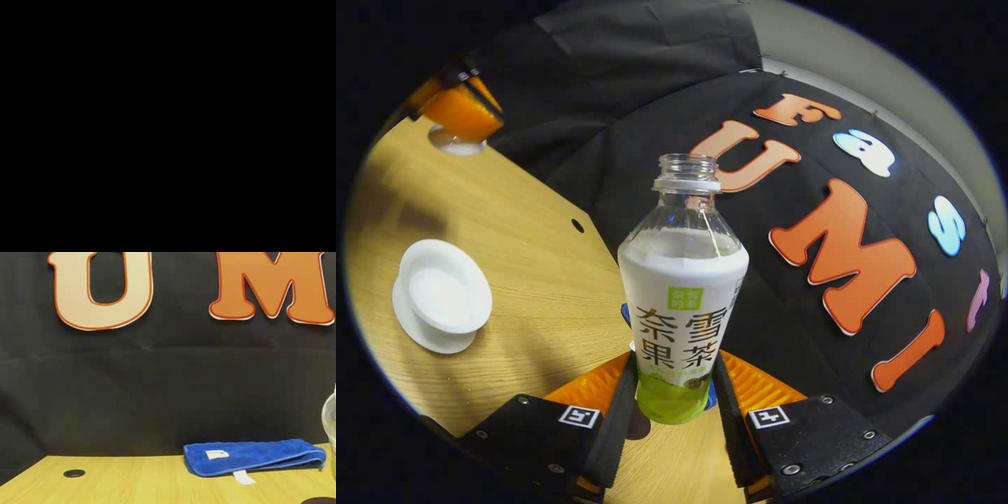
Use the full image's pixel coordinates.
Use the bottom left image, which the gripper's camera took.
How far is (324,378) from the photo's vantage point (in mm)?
625

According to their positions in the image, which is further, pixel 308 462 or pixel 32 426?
pixel 32 426

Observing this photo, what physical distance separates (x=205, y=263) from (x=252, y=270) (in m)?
0.12

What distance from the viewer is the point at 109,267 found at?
64.6 centimetres

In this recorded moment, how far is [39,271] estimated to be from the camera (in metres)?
0.65

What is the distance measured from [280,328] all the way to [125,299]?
0.41 metres

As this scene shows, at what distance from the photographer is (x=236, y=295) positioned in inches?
24.76

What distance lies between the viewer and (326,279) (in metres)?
0.60

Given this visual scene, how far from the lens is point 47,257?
64.5 cm

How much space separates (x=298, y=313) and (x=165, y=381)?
412 mm

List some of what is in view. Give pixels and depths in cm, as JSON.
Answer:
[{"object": "folded blue towel", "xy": [253, 456], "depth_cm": 58.2}]

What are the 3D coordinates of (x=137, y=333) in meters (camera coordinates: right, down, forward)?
(-0.077, -0.130, 0.663)

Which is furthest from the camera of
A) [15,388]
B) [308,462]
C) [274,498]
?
[15,388]

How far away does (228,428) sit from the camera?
2.218 feet

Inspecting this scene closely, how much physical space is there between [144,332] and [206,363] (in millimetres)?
181

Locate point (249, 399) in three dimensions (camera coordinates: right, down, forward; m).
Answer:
(0.214, 0.059, 0.661)

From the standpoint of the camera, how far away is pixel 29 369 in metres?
0.66
